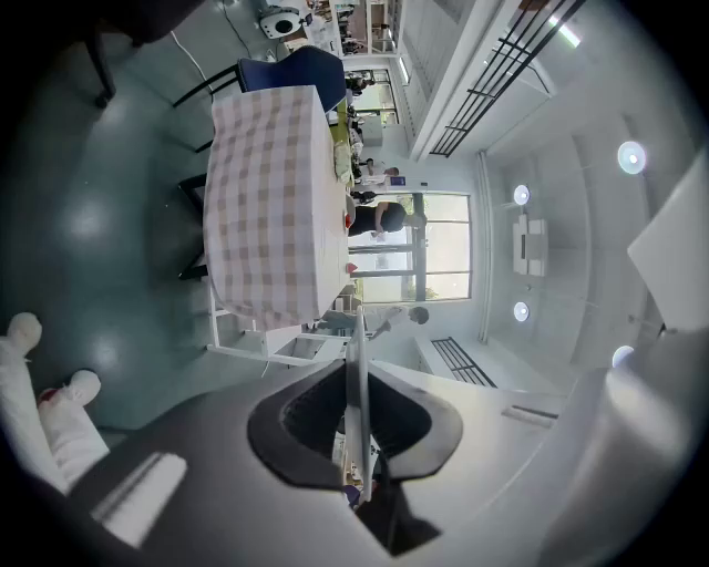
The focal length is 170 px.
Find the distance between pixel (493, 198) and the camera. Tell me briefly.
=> It's roughly 3.91 m from the lens.
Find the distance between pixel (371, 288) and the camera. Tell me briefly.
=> It's roughly 5.20 m from the lens.
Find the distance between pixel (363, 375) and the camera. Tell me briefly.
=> It's roughly 0.09 m from the lens.
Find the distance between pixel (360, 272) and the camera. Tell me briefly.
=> It's roughly 5.17 m from the lens.
